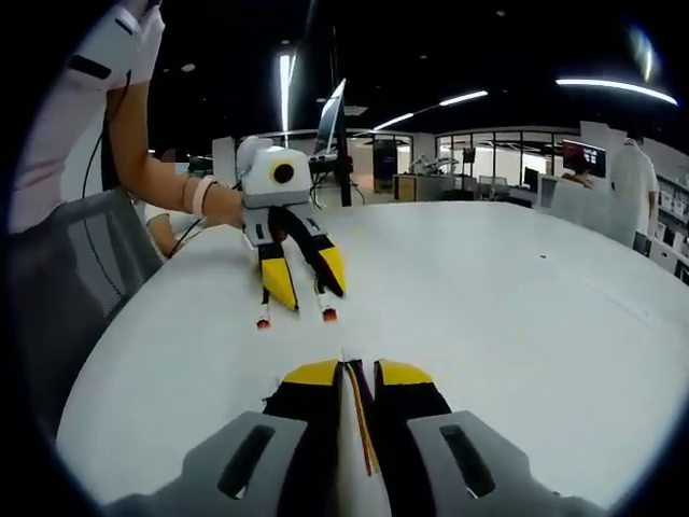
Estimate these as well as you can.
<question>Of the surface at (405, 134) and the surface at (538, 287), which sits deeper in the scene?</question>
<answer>That's the surface at (405, 134).</answer>
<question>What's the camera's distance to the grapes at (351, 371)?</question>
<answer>The camera can't see the grapes from here.</answer>
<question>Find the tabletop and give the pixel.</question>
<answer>(516, 290)</answer>
